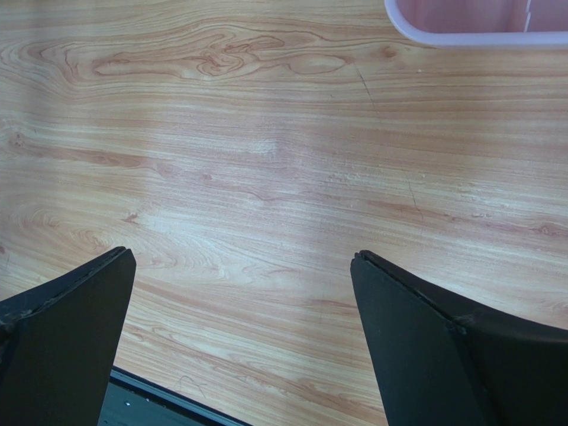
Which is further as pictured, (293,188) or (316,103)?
(293,188)

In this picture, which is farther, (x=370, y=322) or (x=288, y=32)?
(x=288, y=32)

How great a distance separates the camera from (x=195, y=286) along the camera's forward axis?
0.390 m

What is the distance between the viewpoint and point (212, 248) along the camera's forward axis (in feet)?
1.219

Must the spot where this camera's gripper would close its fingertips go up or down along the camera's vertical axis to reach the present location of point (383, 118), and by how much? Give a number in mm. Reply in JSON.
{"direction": "up", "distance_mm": 87}

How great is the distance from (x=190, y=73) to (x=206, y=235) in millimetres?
152

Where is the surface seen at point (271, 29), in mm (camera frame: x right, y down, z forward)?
(-11, -147, 303)

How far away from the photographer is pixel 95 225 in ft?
1.388

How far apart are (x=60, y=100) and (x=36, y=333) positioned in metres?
0.408

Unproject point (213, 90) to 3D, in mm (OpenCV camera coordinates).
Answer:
(-63, -108, 333)

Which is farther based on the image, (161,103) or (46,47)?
(46,47)

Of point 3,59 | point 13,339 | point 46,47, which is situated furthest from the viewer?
point 3,59

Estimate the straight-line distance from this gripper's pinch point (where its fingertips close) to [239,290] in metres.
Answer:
0.232

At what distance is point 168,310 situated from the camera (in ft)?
1.348

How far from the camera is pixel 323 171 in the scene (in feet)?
1.034

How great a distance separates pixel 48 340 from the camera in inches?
3.19

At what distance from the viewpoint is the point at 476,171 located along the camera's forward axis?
0.912 ft

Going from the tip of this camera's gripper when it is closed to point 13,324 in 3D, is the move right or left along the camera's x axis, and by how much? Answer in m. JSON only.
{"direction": "left", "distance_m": 0.036}

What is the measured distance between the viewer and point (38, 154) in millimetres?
431

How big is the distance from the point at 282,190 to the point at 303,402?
20.9 centimetres

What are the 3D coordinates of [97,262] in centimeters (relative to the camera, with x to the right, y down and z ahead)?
(-6.0, 1.6, 11.8)

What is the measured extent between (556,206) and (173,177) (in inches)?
12.04

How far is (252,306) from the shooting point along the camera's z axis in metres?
0.370

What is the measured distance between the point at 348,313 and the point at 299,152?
5.66 inches

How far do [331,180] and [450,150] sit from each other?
8.8 centimetres

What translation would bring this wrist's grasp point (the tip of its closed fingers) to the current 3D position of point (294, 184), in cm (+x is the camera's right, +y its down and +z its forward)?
(2.5, -4.1, 17.8)

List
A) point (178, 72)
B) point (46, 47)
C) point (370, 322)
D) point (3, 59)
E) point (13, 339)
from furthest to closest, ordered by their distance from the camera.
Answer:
point (3, 59) → point (46, 47) → point (178, 72) → point (370, 322) → point (13, 339)
